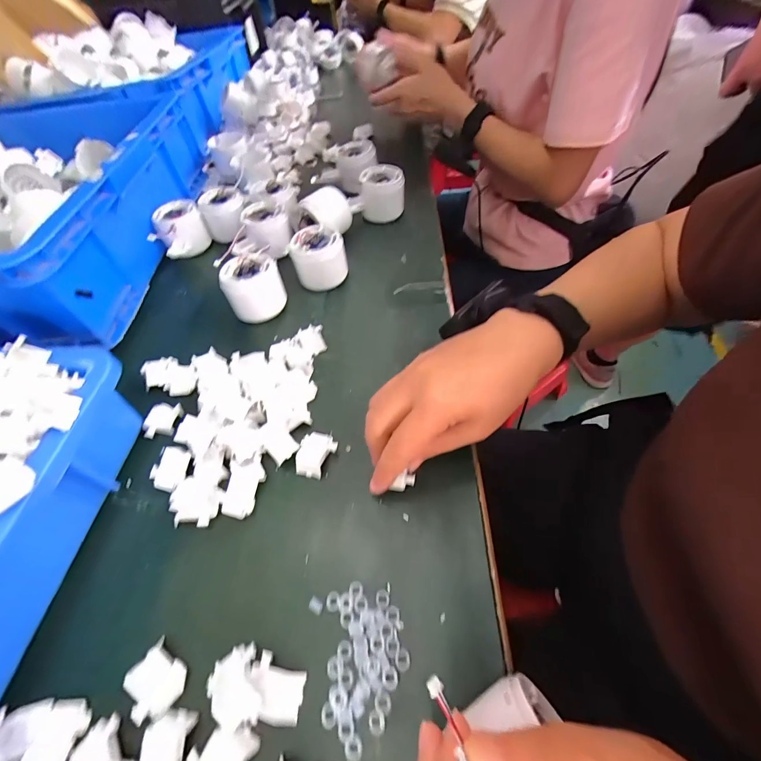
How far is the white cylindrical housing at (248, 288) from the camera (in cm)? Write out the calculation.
Edge pixels: (252, 253), (252, 324)
Real size ≈ 7.8 cm
Size in pixels = 324 - 253 = 71 px
Focal length ≈ 360 px
Distance from the camera = focal length × real size / size in pixels = 360 × 7.8 / 71 = 39.5 cm
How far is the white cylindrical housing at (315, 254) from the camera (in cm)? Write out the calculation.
Edge pixels: (317, 224), (317, 292)
Real size ≈ 7.9 cm
Size in pixels = 292 - 224 = 68 px
Distance from the camera = focal length × real size / size in pixels = 360 × 7.9 / 68 = 41.8 cm
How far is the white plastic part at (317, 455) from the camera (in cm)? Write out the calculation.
Edge pixels: (322, 433), (305, 477)
Real size ≈ 3.8 cm
Size in pixels = √((322 - 305)² + (477 - 433)²) = 47 px
Distance from the camera = focal length × real size / size in pixels = 360 × 3.8 / 47 = 29.1 cm
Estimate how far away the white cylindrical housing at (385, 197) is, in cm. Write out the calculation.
Edge pixels: (382, 163), (382, 224)
Real size ≈ 8.2 cm
Size in pixels = 224 - 163 = 61 px
Distance from the camera = focal length × real size / size in pixels = 360 × 8.2 / 61 = 48.4 cm
